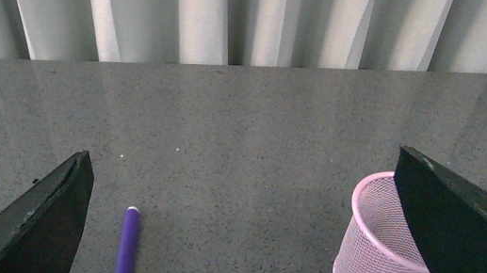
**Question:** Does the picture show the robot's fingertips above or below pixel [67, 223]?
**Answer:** above

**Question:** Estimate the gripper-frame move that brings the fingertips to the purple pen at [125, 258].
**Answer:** left: 81 millimetres; down: 242 millimetres; forward: 141 millimetres

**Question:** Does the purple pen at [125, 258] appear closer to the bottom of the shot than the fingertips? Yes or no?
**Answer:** yes

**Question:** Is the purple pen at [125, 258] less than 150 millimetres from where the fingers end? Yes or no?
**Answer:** no

